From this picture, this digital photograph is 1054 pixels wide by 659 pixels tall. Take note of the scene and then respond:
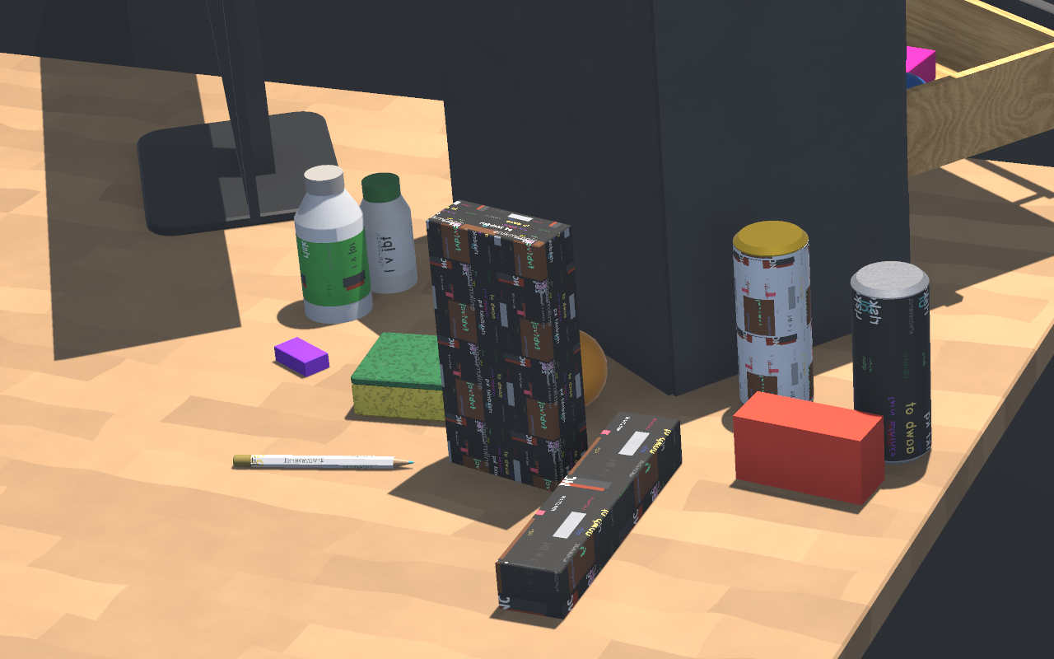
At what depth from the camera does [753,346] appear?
2088mm

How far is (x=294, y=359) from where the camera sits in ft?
7.309

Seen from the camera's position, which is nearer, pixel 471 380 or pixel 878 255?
pixel 471 380

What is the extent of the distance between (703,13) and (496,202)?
32.2 cm

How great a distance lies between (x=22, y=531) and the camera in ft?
6.711

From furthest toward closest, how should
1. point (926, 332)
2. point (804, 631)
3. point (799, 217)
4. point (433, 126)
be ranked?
point (433, 126)
point (799, 217)
point (926, 332)
point (804, 631)

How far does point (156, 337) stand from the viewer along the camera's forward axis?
2.303 meters

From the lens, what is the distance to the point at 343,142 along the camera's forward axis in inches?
103.41

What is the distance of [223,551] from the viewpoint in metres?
2.001

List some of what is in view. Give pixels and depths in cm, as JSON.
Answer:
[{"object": "block", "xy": [809, 447], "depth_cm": 199.4}, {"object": "box", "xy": [508, 343], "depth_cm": 200.6}]

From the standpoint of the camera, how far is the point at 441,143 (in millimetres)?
2608

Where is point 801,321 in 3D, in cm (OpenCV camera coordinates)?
(19.3, -0.6, 208.2)

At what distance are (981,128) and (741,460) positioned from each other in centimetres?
37.7

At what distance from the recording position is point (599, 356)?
2.124 m

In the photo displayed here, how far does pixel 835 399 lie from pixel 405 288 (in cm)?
39.3

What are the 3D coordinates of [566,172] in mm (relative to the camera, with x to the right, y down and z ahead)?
(29, -116, 2190)

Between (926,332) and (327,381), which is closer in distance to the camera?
(926,332)

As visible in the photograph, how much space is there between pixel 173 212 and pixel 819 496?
72.6cm
